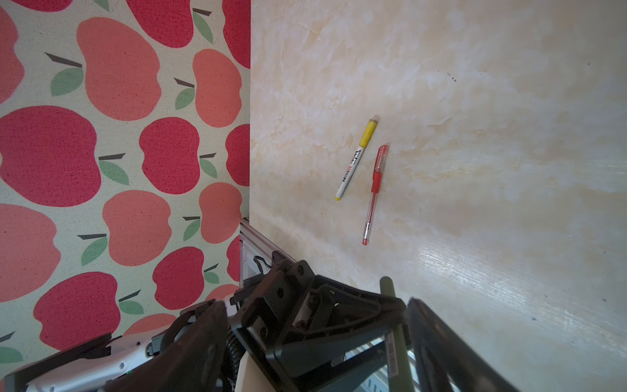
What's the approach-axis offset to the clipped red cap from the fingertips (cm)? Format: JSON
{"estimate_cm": 24.3}

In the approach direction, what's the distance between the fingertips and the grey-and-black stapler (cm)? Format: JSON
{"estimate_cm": null}

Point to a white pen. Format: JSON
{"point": [351, 170]}

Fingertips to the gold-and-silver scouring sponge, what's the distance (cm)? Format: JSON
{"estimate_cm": null}

